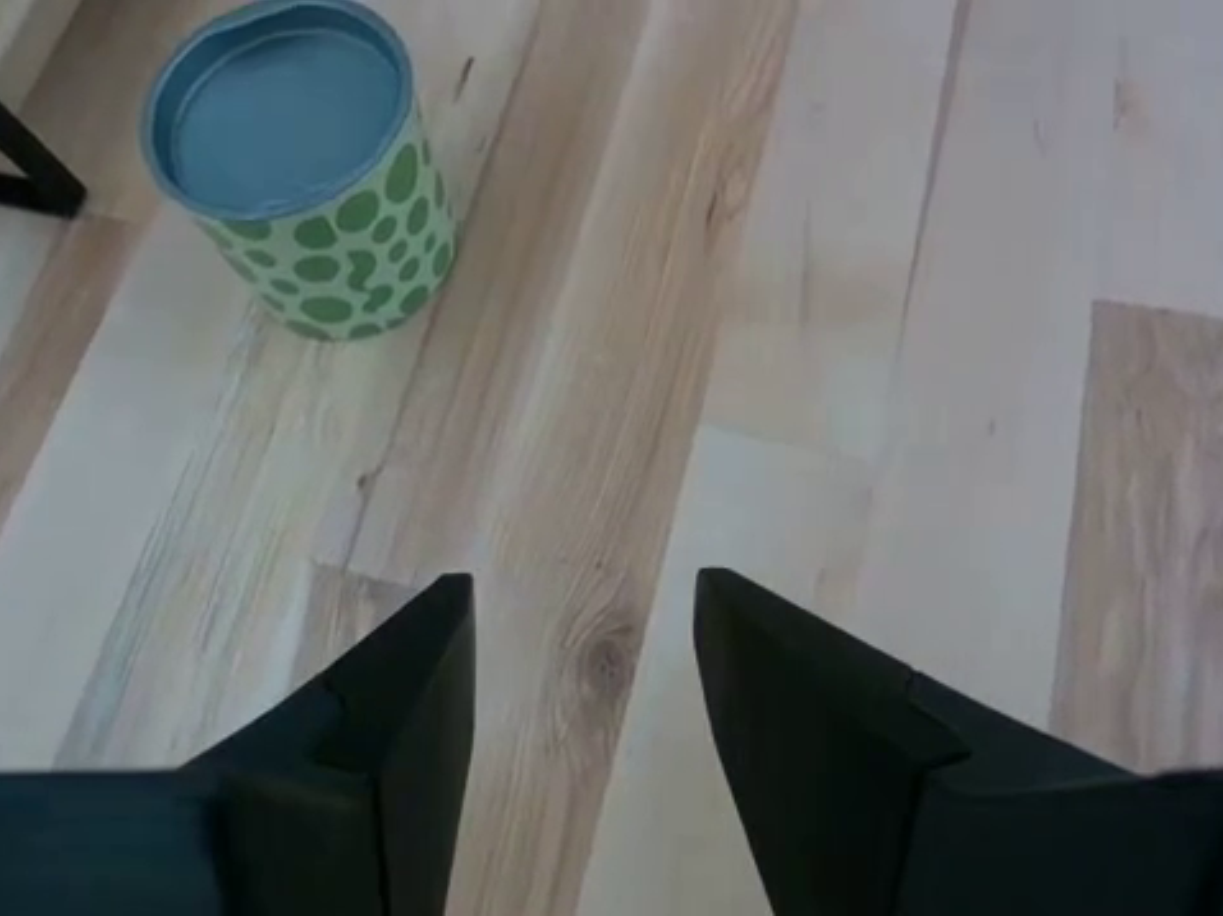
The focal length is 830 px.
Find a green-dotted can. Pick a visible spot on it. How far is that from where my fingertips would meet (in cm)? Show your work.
Where the fingertips would meet: pixel (583, 609), depth ≈ 11.0 cm
Green-dotted can: pixel (285, 136), depth ≈ 19.3 cm
Ahead = object depth - fingertip depth = 19.3 - 11.0 = 8.3 cm
Right of the fingertips ≈ -6.2 cm
Down from the fingertips ≈ -9.6 cm
Distance = √(ahead² + right² + down²) = √(8.3² + (-6.2)² + (-9.6)²) = 14.1 cm
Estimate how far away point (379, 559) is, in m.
0.210
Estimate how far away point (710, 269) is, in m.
0.224
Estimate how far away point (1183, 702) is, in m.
0.176
